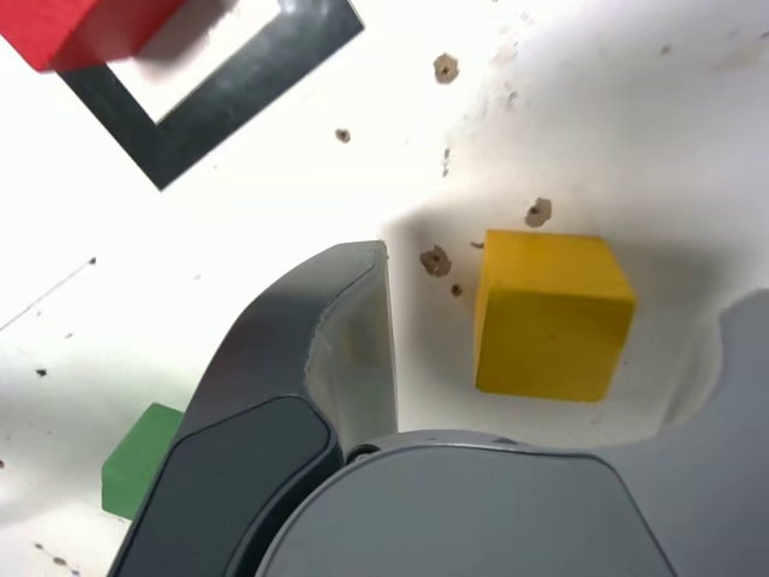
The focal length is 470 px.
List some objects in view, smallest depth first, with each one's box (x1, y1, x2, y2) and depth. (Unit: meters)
1. red cube: [0, 0, 184, 71]; 0.114 m
2. green cube: [102, 404, 184, 521]; 0.212 m

